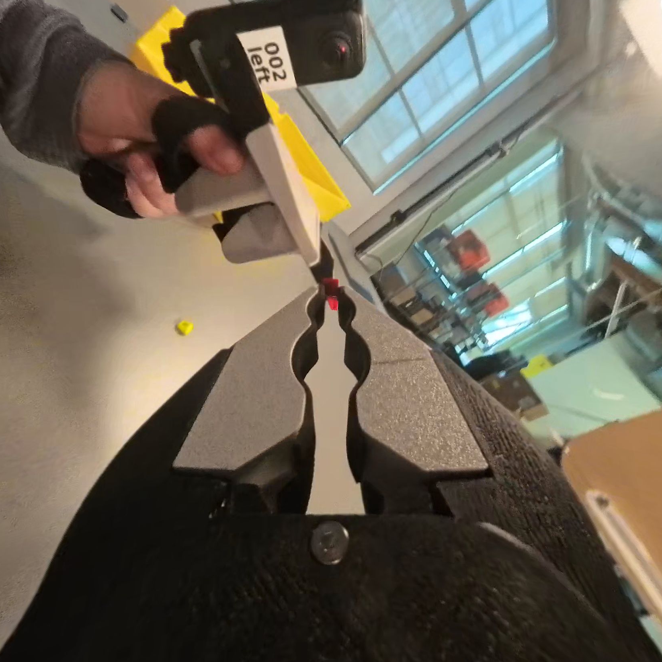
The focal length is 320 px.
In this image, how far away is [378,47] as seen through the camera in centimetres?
252.3

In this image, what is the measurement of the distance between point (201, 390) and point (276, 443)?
2.7 cm

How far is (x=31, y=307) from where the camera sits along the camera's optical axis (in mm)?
163

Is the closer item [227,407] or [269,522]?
[269,522]

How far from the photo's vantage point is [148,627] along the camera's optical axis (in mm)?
44

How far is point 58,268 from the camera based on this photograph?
184 millimetres

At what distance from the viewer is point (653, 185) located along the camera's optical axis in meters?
2.400

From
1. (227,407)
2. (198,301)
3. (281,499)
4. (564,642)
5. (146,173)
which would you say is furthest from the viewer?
(198,301)

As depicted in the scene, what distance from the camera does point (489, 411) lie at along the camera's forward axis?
0.077 meters

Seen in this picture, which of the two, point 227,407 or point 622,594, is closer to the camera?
point 622,594

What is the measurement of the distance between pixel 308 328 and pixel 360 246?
0.946 metres

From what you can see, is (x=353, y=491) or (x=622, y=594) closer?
(x=622, y=594)

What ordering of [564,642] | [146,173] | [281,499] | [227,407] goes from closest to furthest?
[564,642] < [227,407] < [146,173] < [281,499]

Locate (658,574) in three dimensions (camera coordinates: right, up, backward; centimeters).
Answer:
(31.5, -23.3, -31.9)

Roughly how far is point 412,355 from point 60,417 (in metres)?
0.159

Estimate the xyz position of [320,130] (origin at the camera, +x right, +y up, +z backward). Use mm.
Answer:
(-88, 1799, -2820)

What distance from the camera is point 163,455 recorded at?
6.9 centimetres

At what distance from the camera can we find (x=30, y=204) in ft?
0.630

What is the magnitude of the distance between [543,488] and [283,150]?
148 mm

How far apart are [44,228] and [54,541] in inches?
6.61

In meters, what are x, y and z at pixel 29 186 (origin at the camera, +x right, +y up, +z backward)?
(-0.186, 0.090, -0.198)

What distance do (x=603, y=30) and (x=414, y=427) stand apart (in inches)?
143.93

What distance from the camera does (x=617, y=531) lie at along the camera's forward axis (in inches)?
13.75
